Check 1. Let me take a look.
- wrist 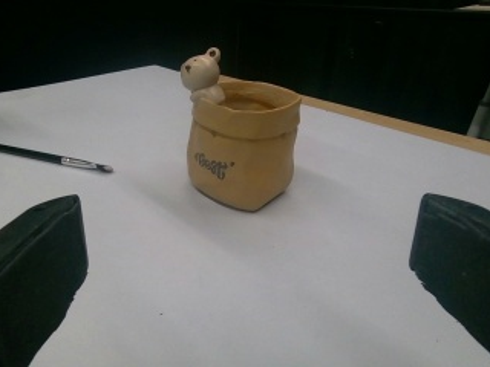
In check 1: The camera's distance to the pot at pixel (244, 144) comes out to 8.6 inches.
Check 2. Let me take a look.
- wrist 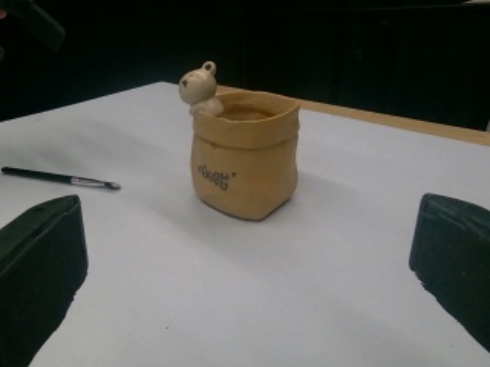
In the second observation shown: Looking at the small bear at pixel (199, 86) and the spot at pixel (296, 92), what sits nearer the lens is the small bear at pixel (199, 86).
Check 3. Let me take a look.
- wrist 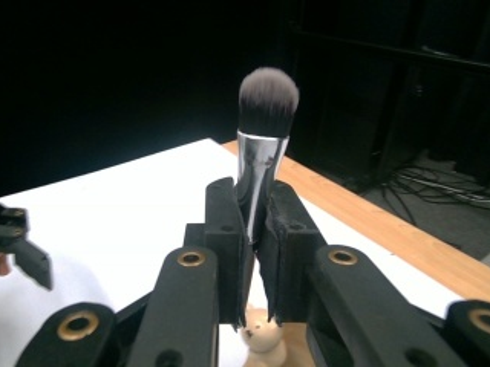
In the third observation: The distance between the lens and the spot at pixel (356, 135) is 61.1 inches.
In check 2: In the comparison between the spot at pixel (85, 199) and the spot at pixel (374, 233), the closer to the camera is the spot at pixel (374, 233).
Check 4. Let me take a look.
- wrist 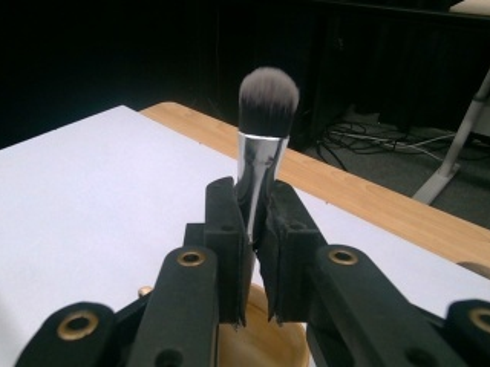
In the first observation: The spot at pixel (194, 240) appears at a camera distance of 8.5 inches.
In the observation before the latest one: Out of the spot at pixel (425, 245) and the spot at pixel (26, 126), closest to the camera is the spot at pixel (425, 245).
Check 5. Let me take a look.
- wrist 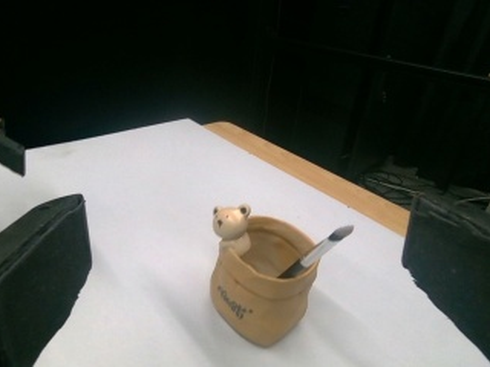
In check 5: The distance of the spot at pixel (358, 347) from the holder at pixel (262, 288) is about 4.4 inches.
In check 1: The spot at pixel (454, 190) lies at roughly 11.4 inches from the camera.
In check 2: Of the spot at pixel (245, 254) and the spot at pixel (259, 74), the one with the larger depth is the spot at pixel (259, 74).
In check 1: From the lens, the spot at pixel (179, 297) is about 7.0 inches away.
